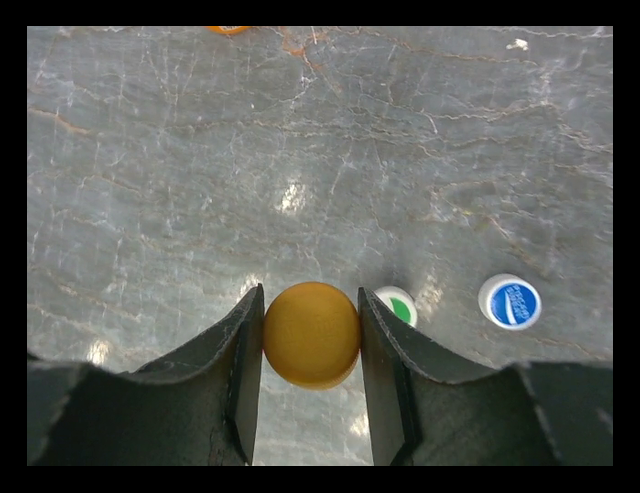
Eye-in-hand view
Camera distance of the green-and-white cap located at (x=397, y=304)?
217 millimetres
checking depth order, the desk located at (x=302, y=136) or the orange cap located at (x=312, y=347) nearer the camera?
The orange cap
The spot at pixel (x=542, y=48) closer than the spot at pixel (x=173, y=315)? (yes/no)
Yes
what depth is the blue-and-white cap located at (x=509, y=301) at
202 millimetres
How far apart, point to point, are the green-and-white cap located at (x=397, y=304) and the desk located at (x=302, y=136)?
124 millimetres
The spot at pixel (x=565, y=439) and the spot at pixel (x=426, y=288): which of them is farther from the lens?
The spot at pixel (x=426, y=288)
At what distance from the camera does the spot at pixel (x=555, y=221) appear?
209 millimetres
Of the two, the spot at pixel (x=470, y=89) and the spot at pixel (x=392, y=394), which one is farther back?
The spot at pixel (x=470, y=89)
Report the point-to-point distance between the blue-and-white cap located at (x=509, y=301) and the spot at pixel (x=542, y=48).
147 millimetres
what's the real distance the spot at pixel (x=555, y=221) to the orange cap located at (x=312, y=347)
171 millimetres
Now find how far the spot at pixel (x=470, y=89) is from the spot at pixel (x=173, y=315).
250 millimetres
